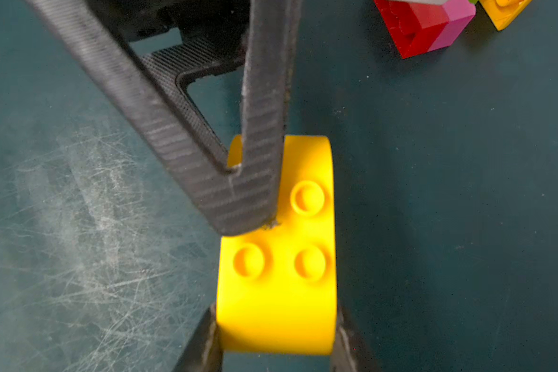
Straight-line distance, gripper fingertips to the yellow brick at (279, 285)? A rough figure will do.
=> 2 centimetres
